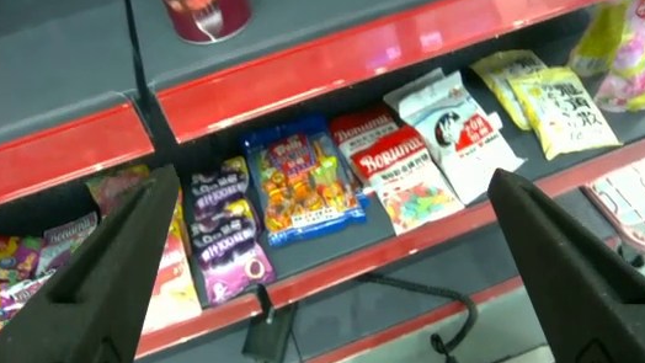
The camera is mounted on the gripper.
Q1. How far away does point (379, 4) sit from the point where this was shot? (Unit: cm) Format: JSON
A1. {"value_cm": 32}

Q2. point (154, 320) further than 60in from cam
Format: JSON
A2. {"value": false}

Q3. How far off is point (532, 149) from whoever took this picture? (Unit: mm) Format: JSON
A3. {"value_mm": 739}

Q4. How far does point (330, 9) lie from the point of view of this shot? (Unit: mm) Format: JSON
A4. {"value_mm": 322}

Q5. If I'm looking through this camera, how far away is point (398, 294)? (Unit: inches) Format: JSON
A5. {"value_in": 40}

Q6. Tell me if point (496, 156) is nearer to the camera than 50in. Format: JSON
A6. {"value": true}

